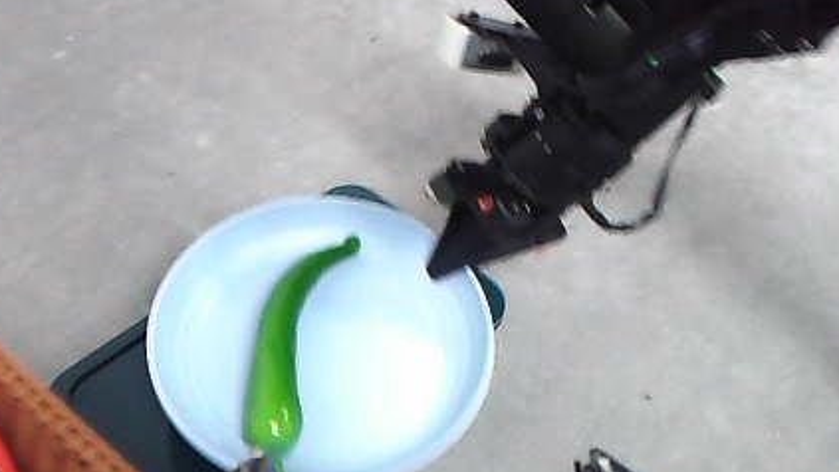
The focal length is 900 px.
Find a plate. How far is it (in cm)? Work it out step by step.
Position in the image: (395, 344)
Opposite edges: (147, 345), (492, 345)
Span in pixels = 492 - 147 = 345 px
Physical span ≈ 19.4 cm
Distance = focal length · physical span / span in pixels = 900 · 19.4 / 345 = 50.6 cm
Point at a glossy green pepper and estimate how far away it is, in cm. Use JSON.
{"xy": [276, 419], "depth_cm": 47.9}
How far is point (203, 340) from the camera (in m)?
0.52
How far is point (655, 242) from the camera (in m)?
0.66
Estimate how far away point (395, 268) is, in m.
0.57
